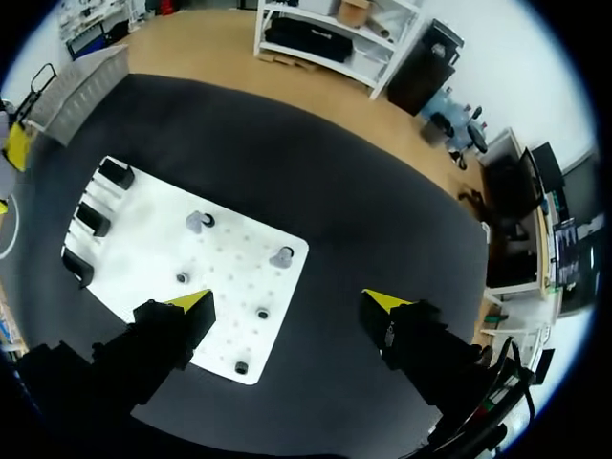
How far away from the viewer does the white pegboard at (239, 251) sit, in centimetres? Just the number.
18.4
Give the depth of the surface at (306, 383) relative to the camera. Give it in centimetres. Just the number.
16.2
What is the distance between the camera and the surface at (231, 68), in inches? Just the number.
50.2
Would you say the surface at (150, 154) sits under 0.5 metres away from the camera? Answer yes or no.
Yes
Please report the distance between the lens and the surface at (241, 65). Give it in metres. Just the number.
1.303
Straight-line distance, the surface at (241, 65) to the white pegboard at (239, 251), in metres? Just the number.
1.820
